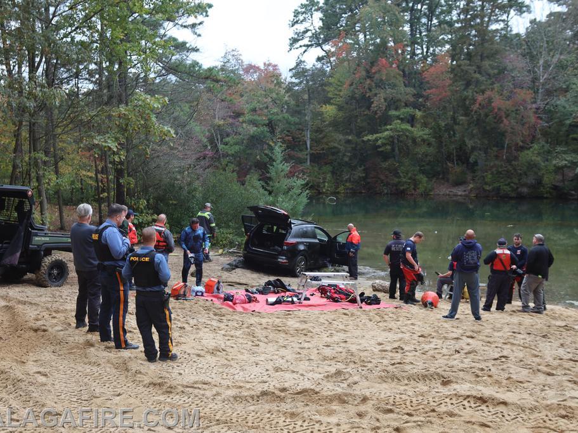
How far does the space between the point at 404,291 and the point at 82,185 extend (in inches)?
712

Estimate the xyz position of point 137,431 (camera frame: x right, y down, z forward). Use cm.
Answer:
(-127, 181, 452)

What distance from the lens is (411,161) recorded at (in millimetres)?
54644

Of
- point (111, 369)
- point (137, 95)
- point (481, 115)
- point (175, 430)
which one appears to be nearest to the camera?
point (175, 430)

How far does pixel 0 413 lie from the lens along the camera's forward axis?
4.66 meters

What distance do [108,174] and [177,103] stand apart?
15.0 ft

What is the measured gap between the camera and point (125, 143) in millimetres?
19620

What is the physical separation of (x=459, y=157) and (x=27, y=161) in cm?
4608

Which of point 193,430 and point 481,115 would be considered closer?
point 193,430

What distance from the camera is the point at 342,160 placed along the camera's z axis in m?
55.6

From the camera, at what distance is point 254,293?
1072 cm

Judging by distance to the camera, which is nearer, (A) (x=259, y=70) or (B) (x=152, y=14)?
(B) (x=152, y=14)

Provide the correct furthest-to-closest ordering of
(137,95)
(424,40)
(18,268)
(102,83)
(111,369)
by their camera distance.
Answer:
(424,40), (102,83), (137,95), (18,268), (111,369)

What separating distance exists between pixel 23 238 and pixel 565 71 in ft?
156

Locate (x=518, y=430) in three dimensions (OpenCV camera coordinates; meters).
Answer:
(2.04, 1.91, 4.82)

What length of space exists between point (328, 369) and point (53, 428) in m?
3.05

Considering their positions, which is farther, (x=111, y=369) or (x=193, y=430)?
(x=111, y=369)

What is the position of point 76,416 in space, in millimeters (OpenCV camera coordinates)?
(-1871, 1765, 4714)

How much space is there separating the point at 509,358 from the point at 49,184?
47.1 ft

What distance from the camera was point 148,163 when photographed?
851 inches

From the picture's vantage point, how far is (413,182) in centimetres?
5368

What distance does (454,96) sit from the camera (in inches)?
1909

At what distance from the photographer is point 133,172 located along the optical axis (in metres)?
21.5
